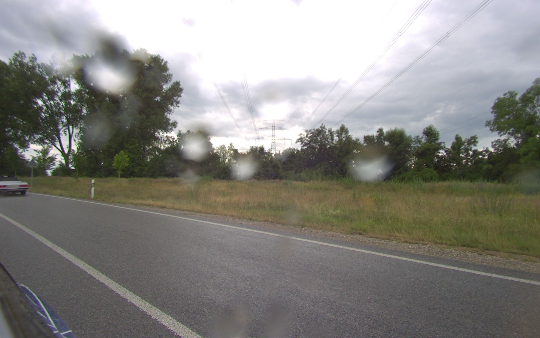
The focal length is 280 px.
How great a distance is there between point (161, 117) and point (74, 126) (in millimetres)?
27106

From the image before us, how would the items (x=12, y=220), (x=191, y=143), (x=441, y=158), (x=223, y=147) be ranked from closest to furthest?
(x=12, y=220)
(x=441, y=158)
(x=223, y=147)
(x=191, y=143)

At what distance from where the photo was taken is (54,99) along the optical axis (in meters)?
73.2

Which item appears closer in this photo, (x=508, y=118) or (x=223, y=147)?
(x=508, y=118)

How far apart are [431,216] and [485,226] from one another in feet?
4.33

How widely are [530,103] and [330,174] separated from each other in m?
25.5

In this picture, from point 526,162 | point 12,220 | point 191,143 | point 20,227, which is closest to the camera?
point 20,227

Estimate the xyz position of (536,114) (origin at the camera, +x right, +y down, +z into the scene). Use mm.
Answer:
(30377, -5796, 31467)

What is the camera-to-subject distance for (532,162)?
29.1 m

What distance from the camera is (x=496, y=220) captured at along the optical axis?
8679 mm

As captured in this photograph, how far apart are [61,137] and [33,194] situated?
2132 inches

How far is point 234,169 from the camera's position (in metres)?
48.6

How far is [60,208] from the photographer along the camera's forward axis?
11998 millimetres

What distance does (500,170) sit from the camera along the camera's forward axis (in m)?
35.8

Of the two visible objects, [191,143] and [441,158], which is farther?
[191,143]

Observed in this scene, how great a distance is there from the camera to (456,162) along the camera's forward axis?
39.5m

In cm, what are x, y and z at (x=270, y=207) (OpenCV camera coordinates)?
(21, 169, 1233)

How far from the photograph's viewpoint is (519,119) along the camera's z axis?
3172 centimetres

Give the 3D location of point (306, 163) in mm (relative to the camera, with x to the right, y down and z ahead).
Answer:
(7209, -807, 49183)

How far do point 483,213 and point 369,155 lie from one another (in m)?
29.0

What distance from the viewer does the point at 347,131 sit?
47.4 m

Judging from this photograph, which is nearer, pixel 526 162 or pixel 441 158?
pixel 526 162

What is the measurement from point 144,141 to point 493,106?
66748 millimetres
